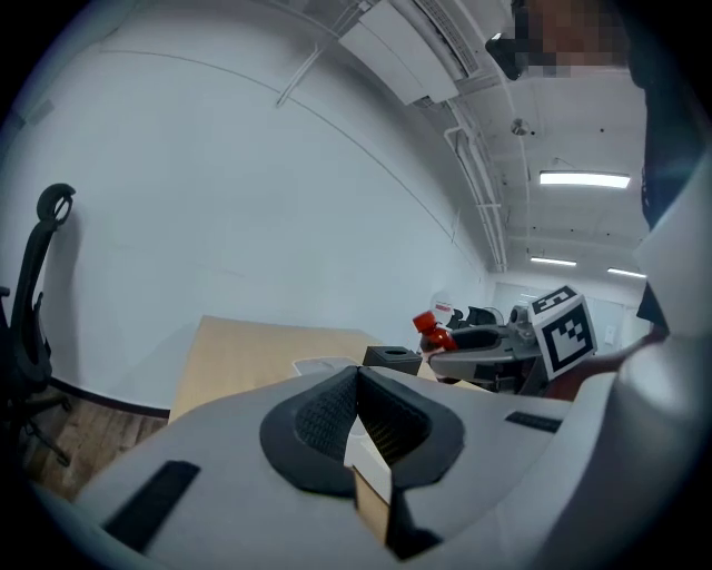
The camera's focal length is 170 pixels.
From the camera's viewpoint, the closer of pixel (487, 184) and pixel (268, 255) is pixel (268, 255).
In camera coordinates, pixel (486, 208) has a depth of 211cm.
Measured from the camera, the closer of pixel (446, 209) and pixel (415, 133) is pixel (415, 133).
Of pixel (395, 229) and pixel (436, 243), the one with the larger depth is pixel (436, 243).
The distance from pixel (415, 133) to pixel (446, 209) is 109cm.
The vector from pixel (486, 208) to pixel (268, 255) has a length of 298cm.
